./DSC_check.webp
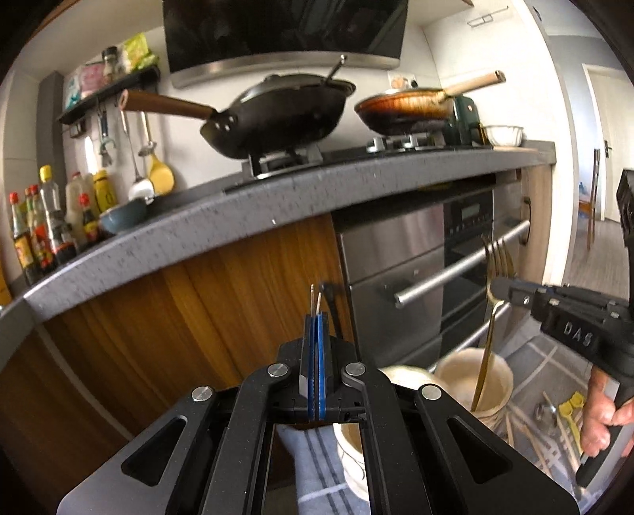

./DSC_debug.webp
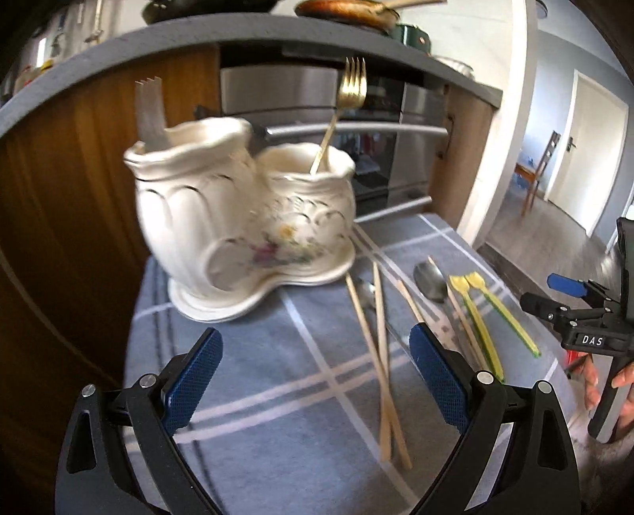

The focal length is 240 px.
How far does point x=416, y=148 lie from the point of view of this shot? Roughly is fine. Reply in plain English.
It's about 556 millimetres away.
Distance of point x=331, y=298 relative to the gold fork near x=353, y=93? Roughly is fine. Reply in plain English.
My estimate is 198 millimetres.
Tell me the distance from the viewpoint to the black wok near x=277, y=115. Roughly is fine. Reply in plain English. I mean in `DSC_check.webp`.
Close to 383 millimetres.
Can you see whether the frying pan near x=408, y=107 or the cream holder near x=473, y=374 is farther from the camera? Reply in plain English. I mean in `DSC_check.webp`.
That would be the frying pan.
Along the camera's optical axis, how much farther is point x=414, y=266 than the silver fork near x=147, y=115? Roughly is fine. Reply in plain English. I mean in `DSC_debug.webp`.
Depth difference is 153 millimetres.
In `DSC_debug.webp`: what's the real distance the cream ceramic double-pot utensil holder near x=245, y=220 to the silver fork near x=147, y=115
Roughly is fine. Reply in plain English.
Somewhere around 109 millimetres.
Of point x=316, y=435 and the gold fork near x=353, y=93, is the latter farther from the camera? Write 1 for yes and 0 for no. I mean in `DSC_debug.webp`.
1
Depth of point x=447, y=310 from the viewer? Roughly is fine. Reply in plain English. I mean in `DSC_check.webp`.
Somewhere near 457 millimetres.
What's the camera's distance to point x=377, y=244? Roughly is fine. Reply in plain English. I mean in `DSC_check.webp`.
333 millimetres, roughly.
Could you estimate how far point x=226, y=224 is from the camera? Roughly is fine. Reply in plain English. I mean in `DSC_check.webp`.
Its depth is about 224 millimetres.
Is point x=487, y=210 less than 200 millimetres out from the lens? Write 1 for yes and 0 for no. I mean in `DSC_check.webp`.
0
